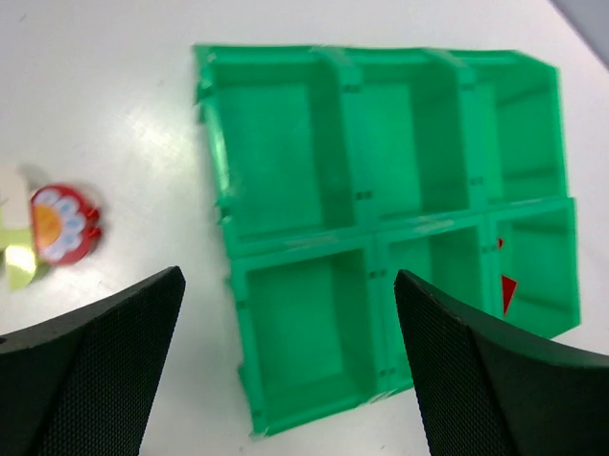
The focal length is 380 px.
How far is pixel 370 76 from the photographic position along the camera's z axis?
1.254 feet

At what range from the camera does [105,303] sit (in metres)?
0.104

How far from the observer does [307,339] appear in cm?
38.2

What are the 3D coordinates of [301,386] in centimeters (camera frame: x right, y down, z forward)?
(-0.3, 16.1, 37.8)

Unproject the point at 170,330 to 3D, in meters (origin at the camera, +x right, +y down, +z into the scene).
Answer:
(-0.049, 0.037, 0.137)

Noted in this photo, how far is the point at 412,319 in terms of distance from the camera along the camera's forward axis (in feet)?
0.412

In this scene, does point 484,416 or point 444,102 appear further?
point 444,102

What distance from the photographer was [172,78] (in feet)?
1.115

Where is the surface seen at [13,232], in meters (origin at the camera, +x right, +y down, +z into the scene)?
(-0.218, 0.003, 0.277)

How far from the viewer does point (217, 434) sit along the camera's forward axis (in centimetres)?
36.0

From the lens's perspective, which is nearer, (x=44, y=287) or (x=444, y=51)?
(x=44, y=287)

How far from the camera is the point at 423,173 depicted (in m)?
0.413

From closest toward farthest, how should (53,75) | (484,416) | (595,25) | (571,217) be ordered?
1. (484,416)
2. (53,75)
3. (571,217)
4. (595,25)

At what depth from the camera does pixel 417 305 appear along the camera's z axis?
12.1 cm

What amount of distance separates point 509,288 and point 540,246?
59mm

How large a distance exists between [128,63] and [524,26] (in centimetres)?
46.6

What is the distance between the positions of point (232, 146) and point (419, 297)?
0.278 m

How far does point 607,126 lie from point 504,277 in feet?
0.940

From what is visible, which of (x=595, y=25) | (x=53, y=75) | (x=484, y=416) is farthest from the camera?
(x=595, y=25)

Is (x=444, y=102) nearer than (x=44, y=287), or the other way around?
(x=44, y=287)

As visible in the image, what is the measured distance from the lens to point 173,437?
34.7 cm

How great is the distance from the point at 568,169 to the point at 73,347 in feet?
1.946

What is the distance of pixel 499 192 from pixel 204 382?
39.9 cm
